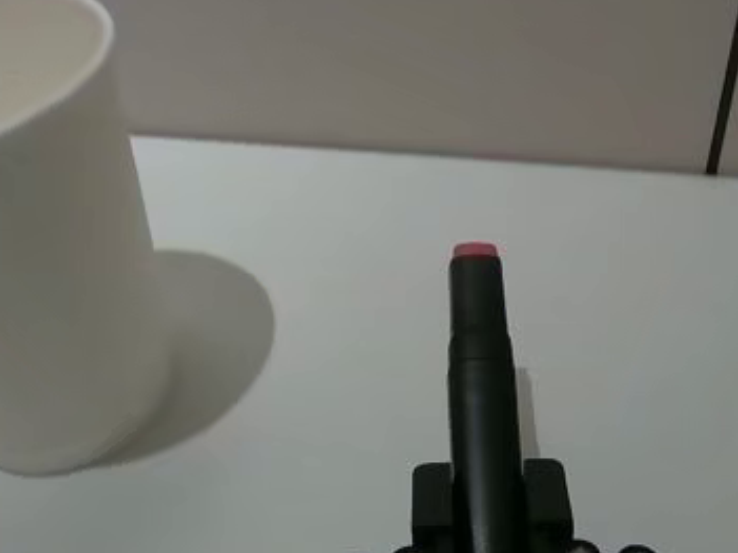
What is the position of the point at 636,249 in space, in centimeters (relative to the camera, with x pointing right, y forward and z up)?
(9.9, 29.9, 1.0)

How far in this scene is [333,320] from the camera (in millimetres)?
293

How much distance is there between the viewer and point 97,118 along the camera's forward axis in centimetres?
20.6

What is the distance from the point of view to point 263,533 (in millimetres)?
239

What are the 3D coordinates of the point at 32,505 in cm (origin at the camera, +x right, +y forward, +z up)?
(-9.7, 25.6, -6.6)

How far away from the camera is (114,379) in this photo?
247 millimetres

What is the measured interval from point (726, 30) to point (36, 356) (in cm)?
24.7

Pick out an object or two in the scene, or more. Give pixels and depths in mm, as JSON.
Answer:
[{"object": "red-tipped pen", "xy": [478, 345], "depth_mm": 174}]

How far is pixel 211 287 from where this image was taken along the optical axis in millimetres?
311

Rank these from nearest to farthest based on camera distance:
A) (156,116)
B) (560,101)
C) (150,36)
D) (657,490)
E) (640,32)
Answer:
1. (657,490)
2. (640,32)
3. (560,101)
4. (150,36)
5. (156,116)

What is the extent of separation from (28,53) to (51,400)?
0.322ft

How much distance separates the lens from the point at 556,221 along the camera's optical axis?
12.41 inches

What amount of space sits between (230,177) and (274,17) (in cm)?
7.1

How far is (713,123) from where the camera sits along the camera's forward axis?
31.0 cm

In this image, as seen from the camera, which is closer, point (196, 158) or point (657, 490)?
point (657, 490)

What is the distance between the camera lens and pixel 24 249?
0.204 meters

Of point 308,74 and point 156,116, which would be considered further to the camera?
point 156,116

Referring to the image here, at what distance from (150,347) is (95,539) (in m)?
0.055
